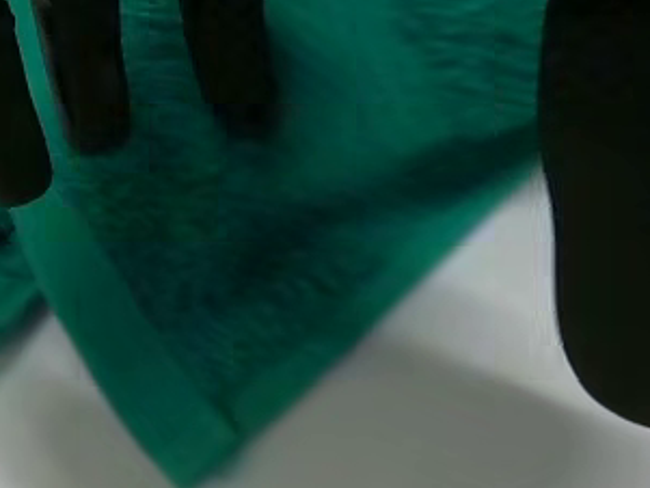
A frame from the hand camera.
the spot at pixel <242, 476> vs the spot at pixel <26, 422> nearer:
spot at pixel <242, 476>
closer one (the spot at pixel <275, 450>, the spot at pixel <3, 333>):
spot at pixel <275, 450>
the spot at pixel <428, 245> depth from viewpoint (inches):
7
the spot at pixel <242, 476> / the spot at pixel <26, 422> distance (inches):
3
